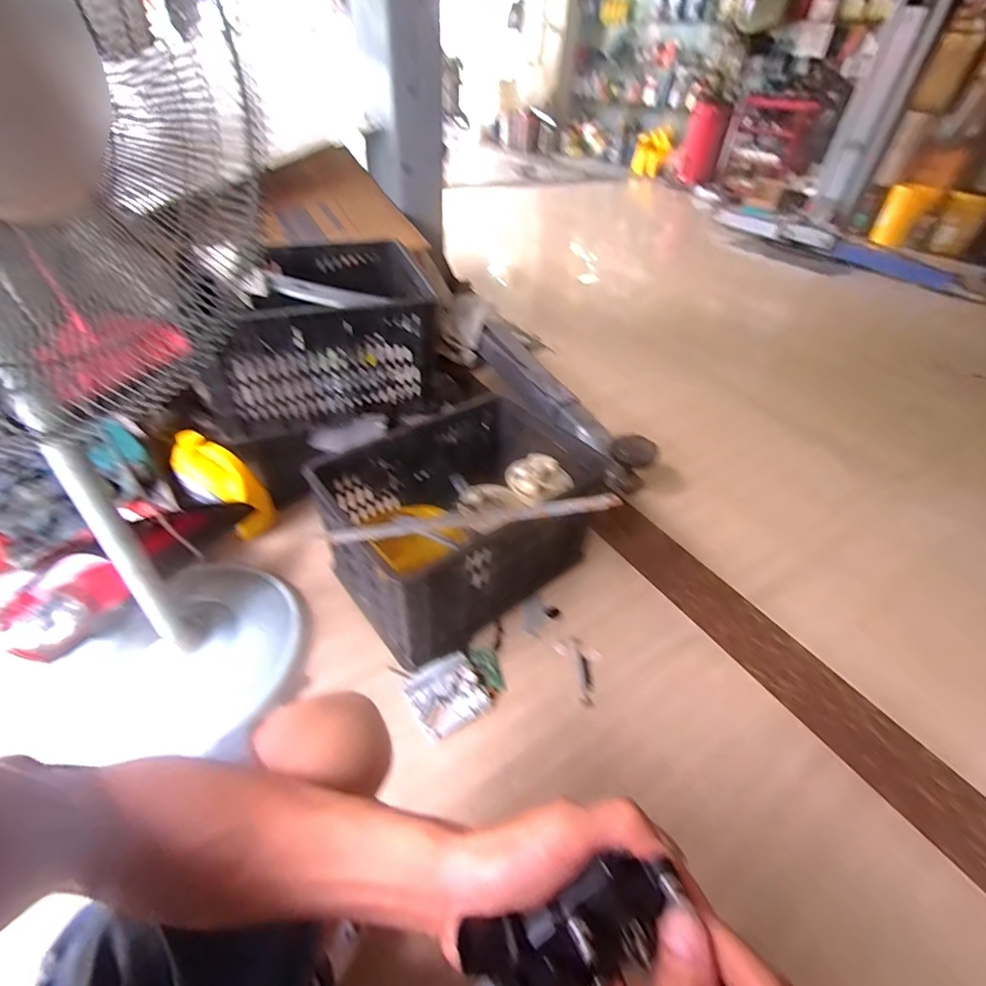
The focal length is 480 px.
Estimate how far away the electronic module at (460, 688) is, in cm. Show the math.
Edges: (412, 714), (500, 666)
Actual size ≈ 18.1 cm
Apparent size = √((500 − 412)² + (714 − 666)²) = 100 px
Depth = focal length × actual size / apparent size = 480 × 18.1 / 100 = 86.9 cm
